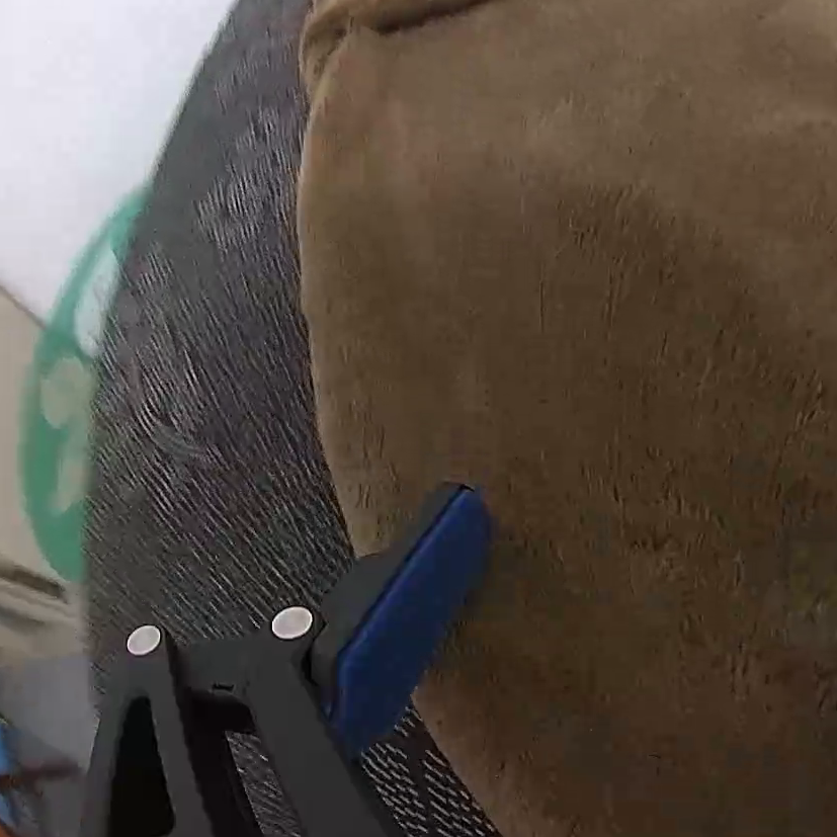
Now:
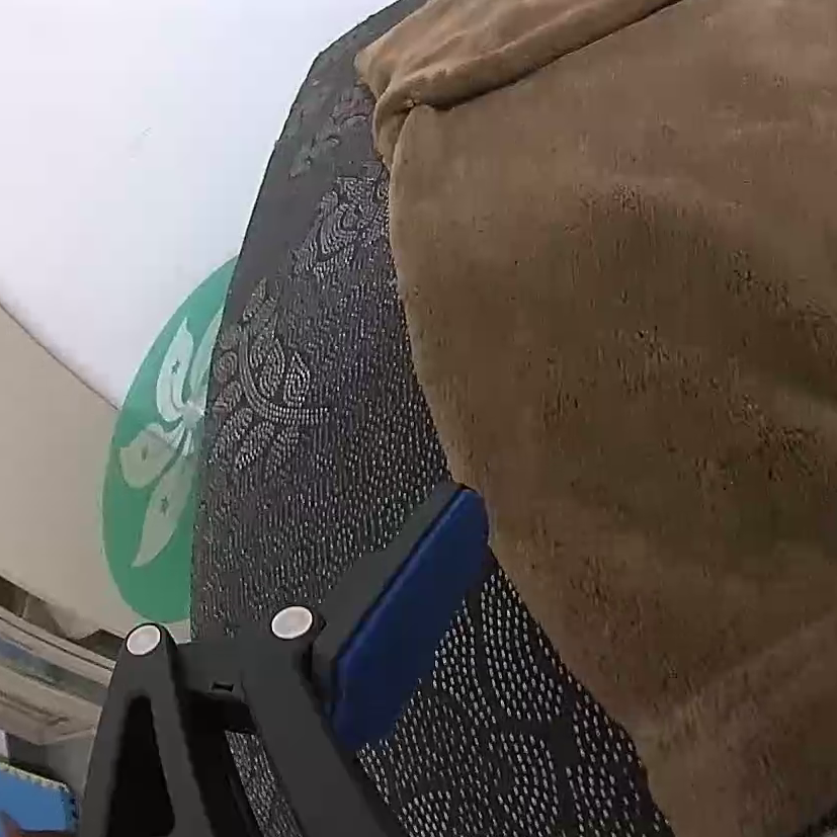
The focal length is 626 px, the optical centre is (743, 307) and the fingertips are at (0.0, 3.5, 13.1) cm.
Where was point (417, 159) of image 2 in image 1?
[344, 101]
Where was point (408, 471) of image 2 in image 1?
[318, 539]
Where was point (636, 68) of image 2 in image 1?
[643, 5]
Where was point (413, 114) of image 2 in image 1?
[349, 38]
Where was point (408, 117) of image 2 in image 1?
[342, 42]
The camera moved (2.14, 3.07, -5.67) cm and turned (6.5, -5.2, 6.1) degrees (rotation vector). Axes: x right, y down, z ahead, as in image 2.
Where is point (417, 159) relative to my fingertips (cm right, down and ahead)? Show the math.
Match in image 1: (344, 101)
Lens distortion: too large to triangulate
Depth ~ 25.1 cm
Right of the camera ~ -14.8 cm
Down from the camera ~ -6.8 cm
Offset = (right, down, depth) - fingertips = (-14.8, -6.8, 25.1) - (0.0, 3.5, 13.1) = (-14.8, -10.3, 12.0) cm
Is that point where the fingertips would close? no
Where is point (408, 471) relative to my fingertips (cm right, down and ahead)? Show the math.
Match in image 1: (318, 539)
Lens distortion: too large to triangulate
Depth ~ 17.1 cm
Right of the camera ~ -10.5 cm
Down from the camera ~ 5.1 cm
Offset = (right, down, depth) - fingertips = (-10.5, 5.1, 17.1) - (0.0, 3.5, 13.1) = (-10.5, 1.6, 4.0) cm
Is that point where the fingertips would close? no
